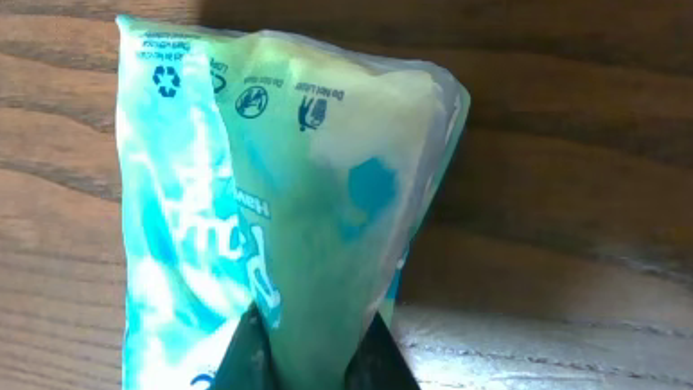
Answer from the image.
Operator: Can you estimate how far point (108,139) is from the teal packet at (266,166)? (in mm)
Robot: 41 mm.
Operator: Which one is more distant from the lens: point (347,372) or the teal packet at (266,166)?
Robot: The teal packet at (266,166).
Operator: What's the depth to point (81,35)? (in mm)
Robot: 112 mm.
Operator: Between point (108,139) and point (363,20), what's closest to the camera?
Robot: Point (363,20).
